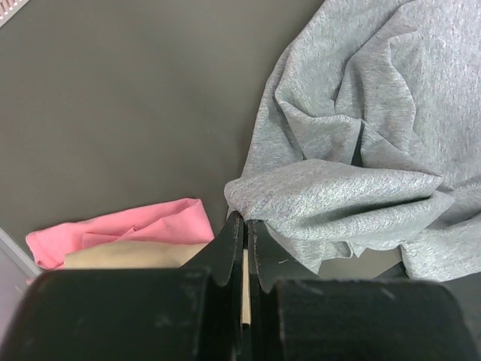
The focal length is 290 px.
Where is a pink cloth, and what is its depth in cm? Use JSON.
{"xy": [177, 222], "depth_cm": 29.4}
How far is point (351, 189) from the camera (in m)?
0.160
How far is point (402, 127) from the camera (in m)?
0.264
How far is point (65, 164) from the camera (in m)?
0.307
